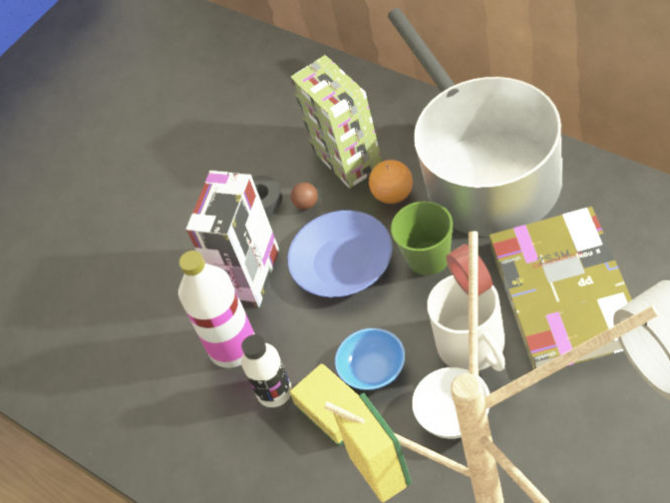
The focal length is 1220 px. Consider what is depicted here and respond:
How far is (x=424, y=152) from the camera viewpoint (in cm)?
175.5

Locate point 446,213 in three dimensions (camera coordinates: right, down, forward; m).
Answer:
(0.151, -0.052, 1.665)

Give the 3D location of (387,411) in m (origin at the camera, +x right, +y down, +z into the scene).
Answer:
(0.068, 0.207, 1.587)

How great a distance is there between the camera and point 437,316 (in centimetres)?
160.6

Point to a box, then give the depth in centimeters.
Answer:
[337, 120], 170.9 centimeters

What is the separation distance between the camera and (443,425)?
5.101ft

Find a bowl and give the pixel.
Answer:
(370,358)

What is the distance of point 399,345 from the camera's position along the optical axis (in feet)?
5.301

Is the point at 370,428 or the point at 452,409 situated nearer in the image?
the point at 370,428

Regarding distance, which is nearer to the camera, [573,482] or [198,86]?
[573,482]

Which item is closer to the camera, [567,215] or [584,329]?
[584,329]

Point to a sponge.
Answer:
(316, 397)

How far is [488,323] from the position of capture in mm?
1525

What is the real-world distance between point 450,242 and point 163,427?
1.511 feet

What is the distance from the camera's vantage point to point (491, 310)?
1613mm

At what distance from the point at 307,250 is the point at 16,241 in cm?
47.2

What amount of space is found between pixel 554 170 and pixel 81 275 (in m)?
0.709

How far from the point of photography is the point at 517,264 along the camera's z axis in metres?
1.645

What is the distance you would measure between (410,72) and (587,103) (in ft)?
1.252

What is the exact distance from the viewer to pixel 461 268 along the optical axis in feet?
3.756
